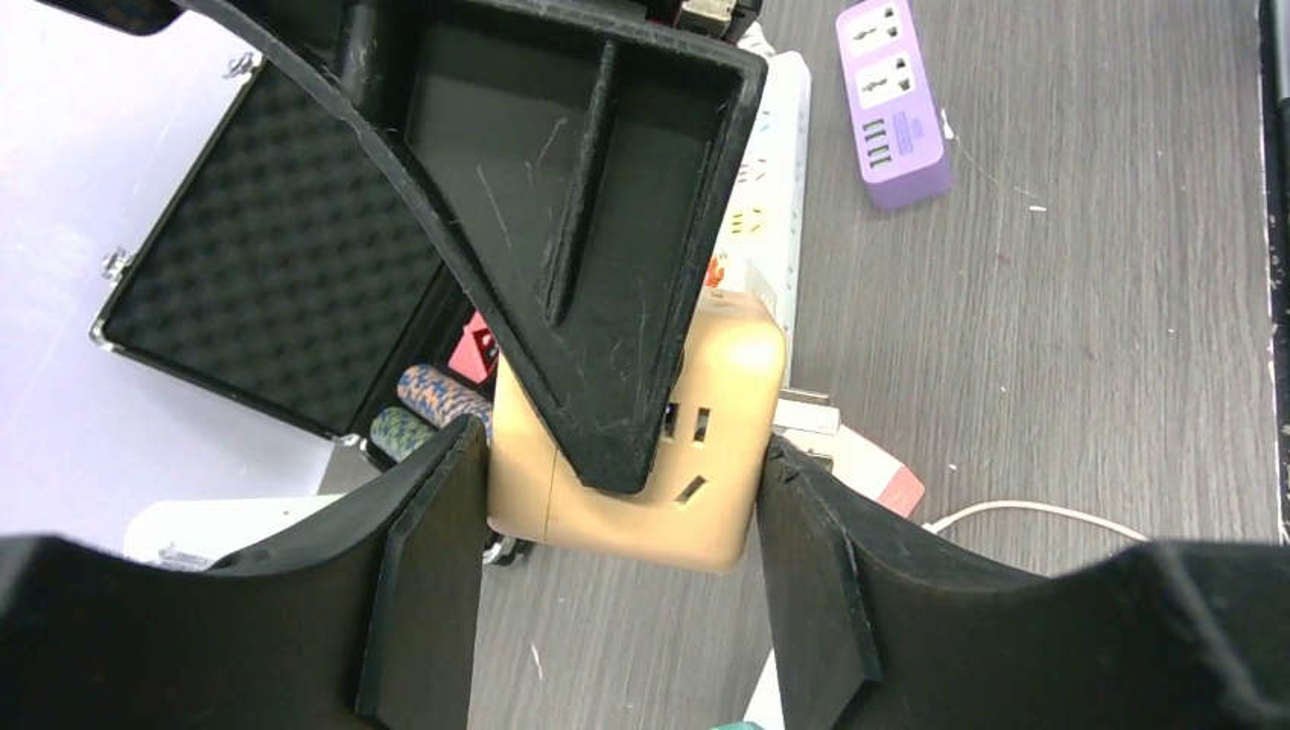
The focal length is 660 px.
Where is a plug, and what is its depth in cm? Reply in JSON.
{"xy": [907, 174], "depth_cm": 39.7}
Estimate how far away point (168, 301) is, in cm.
50.8
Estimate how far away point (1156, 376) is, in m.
0.315
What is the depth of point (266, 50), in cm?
9.7
